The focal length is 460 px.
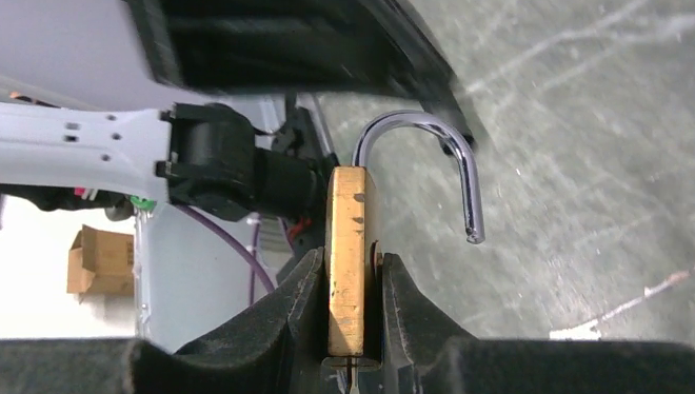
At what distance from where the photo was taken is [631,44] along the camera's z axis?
254 millimetres

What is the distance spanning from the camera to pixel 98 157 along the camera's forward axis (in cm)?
35.1

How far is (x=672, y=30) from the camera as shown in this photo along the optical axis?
23.9 cm

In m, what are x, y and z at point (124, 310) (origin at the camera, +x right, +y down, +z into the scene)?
(-1.251, 0.638, 2.623)

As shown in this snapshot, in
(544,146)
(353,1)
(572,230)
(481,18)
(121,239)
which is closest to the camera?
(353,1)

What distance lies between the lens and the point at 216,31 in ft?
0.42

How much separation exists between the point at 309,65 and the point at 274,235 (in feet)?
1.30

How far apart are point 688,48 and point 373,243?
222 millimetres

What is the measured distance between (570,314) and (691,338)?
5.9 cm

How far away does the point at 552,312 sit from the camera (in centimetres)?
26.0

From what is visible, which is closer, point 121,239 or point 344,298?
point 344,298

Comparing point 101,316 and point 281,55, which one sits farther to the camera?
point 101,316

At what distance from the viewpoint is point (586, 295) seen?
24.7 centimetres

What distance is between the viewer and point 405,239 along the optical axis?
362mm

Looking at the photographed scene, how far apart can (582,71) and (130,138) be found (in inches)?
12.86

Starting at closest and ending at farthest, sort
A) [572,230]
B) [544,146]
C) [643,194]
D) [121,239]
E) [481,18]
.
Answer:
1. [643,194]
2. [572,230]
3. [544,146]
4. [481,18]
5. [121,239]

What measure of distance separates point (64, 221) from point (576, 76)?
3078 millimetres

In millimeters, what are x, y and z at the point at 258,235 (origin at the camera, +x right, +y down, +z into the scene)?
(-104, 45, 545)

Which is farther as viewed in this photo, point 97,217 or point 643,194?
point 97,217

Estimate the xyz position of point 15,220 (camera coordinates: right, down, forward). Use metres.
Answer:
(-1.870, 0.134, 2.657)

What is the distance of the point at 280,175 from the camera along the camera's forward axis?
0.43m

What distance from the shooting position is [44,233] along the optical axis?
2679 mm

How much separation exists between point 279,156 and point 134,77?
0.35m
